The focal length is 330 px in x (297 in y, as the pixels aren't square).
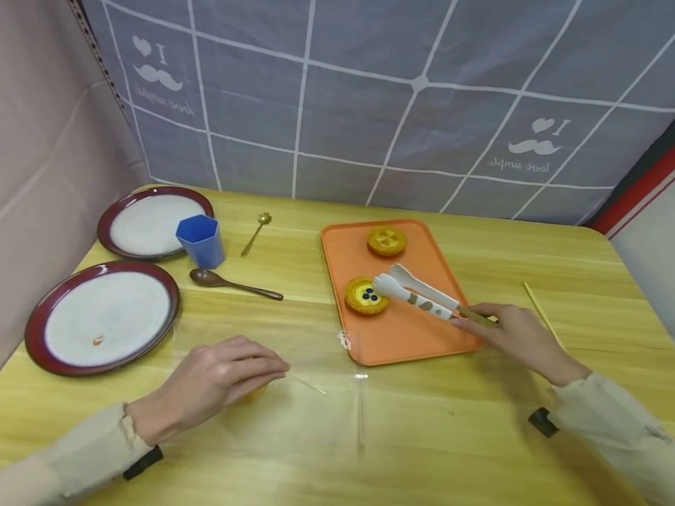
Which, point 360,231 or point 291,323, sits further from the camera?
point 360,231

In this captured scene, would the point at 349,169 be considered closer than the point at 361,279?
No

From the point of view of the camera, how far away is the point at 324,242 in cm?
61.8

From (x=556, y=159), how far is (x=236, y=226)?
0.589 metres

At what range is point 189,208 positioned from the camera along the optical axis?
618 millimetres

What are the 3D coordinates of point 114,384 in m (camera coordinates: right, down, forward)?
(-0.296, 0.195, 0.426)

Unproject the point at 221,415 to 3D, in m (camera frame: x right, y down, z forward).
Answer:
(-0.147, 0.229, 0.411)

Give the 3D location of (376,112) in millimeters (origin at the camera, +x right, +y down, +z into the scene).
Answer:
(57, -234, 492)

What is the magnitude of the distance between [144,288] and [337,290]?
0.314 m

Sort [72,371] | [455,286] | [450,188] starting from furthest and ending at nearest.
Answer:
[450,188] > [455,286] > [72,371]

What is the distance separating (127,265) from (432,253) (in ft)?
1.746

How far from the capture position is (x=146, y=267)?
54.3cm

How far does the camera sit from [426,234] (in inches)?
25.17

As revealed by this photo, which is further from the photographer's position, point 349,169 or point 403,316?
point 349,169

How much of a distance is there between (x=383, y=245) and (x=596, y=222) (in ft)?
1.670

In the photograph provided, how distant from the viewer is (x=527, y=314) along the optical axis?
411 mm

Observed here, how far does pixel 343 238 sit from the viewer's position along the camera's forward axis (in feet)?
2.060

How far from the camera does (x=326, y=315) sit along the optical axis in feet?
1.717

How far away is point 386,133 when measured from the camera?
524 mm

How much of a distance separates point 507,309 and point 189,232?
46.4cm

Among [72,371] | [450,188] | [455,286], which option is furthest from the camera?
[450,188]

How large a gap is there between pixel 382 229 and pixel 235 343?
37.2 cm

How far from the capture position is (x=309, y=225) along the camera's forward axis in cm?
64.8
